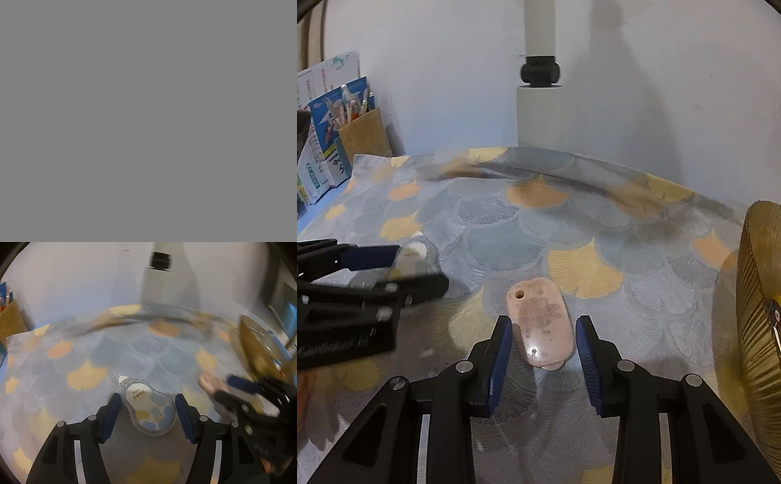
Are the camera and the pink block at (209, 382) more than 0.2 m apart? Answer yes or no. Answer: no
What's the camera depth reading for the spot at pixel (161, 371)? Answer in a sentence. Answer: The spot at pixel (161, 371) is at a depth of 0.139 m.
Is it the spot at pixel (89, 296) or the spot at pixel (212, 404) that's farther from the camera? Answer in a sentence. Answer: For the spot at pixel (89, 296) versus the spot at pixel (212, 404), the deeper object is the spot at pixel (89, 296).
